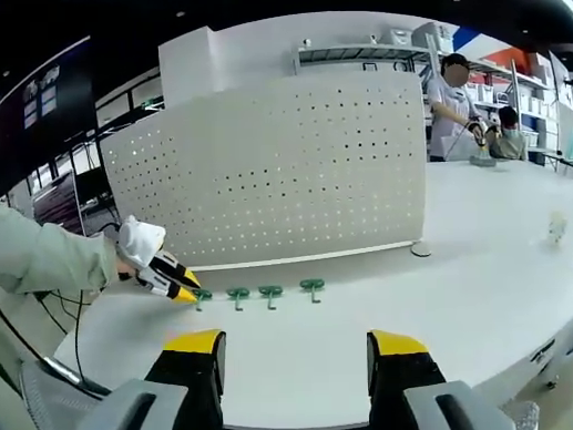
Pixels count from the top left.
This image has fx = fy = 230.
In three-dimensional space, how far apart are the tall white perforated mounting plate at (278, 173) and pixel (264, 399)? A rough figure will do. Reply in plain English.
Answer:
They're about 37 cm apart.
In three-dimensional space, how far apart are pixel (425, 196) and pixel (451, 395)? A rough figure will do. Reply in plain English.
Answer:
They're about 47 cm apart.
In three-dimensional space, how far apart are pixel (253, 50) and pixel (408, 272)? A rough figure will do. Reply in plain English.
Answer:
They're about 298 cm apart.
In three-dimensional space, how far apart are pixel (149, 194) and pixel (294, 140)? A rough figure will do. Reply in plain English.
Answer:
They're about 34 cm apart.
